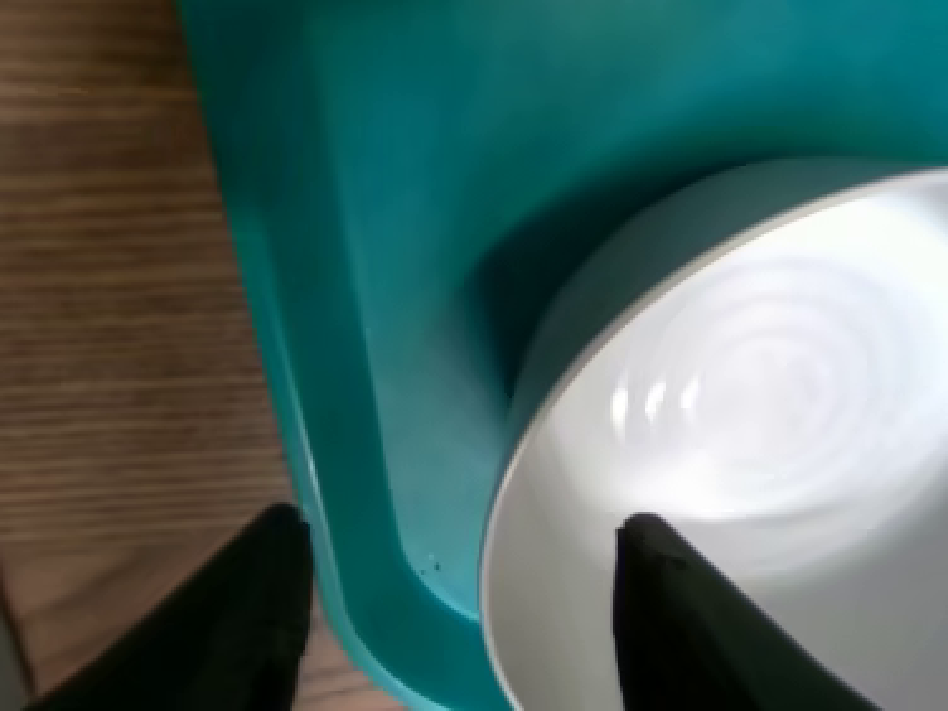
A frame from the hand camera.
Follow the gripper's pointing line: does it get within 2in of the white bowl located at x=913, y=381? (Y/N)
N
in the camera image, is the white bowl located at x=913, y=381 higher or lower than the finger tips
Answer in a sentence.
The white bowl located at x=913, y=381 is higher in the camera image.
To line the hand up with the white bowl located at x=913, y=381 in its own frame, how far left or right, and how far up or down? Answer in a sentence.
In gripper coordinates, pointing the fingers straight at the white bowl located at x=913, y=381 calls for a shift of 8.9cm right and 2.1cm down.
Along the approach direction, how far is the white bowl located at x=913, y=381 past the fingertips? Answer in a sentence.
The forward distance from the fingertips along the tool axis to the white bowl located at x=913, y=381 is 6.4cm.
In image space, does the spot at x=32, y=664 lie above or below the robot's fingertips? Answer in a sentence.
In the picture, the spot at x=32, y=664 is below the robot's fingertips.
